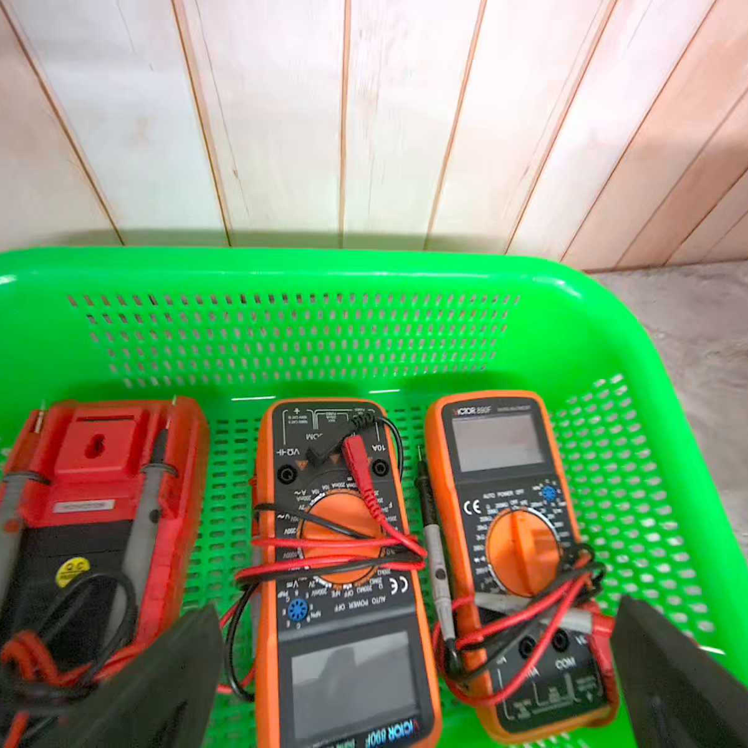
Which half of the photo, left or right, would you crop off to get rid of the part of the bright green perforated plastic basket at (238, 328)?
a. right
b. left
b. left

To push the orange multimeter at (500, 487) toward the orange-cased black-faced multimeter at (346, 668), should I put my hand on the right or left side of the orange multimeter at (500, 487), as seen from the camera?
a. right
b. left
a. right

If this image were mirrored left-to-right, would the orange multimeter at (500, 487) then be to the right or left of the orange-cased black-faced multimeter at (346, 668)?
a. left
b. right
a. left

